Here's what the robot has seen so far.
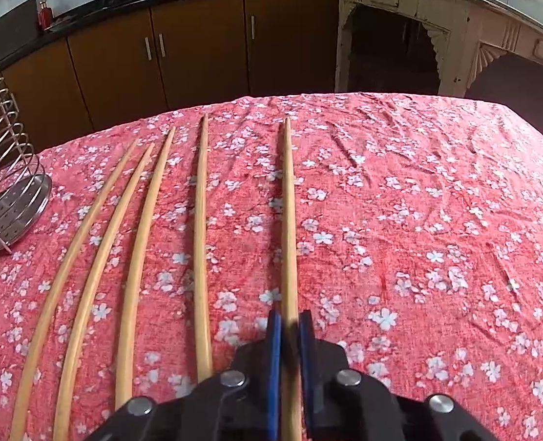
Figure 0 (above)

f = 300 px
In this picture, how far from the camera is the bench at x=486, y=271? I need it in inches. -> About 5.6 inches.
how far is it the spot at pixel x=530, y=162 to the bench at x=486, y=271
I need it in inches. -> About 8.4 inches.
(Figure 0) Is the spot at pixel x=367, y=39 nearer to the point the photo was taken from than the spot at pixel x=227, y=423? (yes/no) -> No.
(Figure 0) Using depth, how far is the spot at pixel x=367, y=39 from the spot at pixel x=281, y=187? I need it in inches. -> About 52.0 inches.
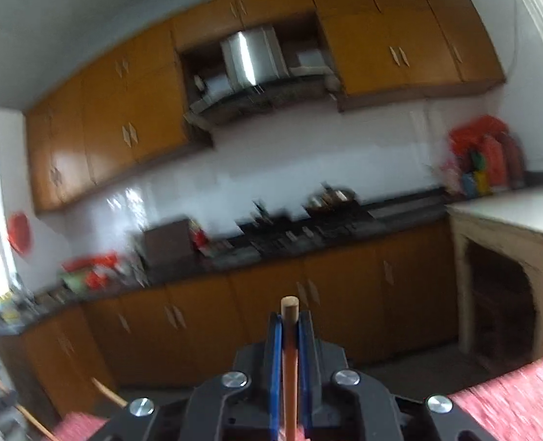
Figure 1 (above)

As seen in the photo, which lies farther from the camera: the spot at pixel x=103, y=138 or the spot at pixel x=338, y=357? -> The spot at pixel x=103, y=138.
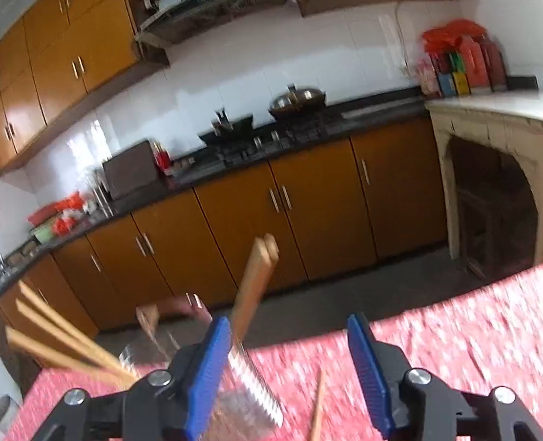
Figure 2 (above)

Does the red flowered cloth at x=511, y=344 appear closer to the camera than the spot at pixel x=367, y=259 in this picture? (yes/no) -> Yes.
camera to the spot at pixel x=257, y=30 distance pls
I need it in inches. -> About 63.0 inches.
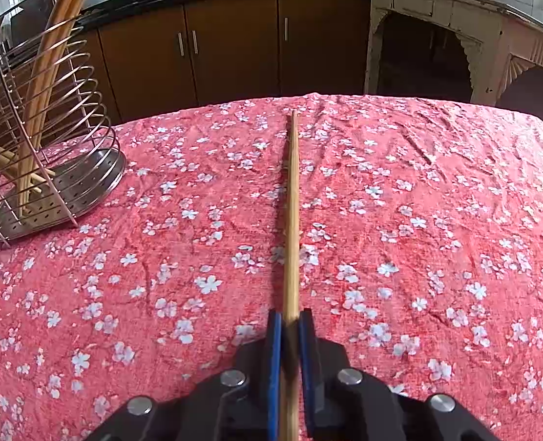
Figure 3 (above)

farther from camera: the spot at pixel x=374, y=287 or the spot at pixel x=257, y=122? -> The spot at pixel x=257, y=122.
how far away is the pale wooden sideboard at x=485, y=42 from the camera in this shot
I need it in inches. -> About 19.2 inches.
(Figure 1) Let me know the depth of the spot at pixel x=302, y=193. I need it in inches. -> About 77.9 inches.
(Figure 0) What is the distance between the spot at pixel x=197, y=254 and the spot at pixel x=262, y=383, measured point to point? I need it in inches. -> About 3.7 inches.
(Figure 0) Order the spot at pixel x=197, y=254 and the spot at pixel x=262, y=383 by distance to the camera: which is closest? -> The spot at pixel x=262, y=383.
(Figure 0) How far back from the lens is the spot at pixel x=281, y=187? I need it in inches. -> About 7.8 inches.
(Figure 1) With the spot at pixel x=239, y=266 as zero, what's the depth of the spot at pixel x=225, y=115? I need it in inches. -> About 10.9 inches.
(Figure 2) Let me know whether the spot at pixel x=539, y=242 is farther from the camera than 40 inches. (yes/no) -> No.
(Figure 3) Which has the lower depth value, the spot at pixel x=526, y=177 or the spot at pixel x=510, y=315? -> The spot at pixel x=510, y=315.
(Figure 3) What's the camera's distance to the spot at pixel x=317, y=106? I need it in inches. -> About 11.5 inches.
